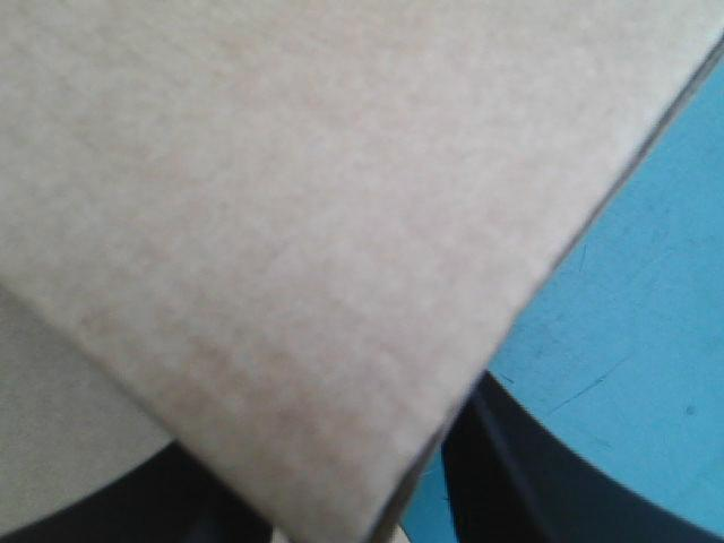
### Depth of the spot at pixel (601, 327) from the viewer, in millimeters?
245 mm

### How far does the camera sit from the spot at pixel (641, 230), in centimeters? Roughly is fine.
25 cm

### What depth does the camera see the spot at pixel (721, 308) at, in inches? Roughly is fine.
10 in

